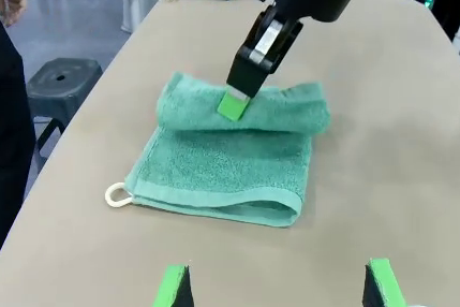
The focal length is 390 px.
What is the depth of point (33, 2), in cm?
271.5
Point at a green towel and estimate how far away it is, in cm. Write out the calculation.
Location: (231, 143)
Endpoints: (154, 134), (310, 157)
Size in the image = √((310 - 154)² + (157 - 134)²) = 158 px
Real size ≈ 17.7 cm
Depth = focal length · real size / size in the image = 390 · 17.7 / 158 = 43.7 cm
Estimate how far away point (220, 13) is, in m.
0.675
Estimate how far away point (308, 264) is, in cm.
33.9
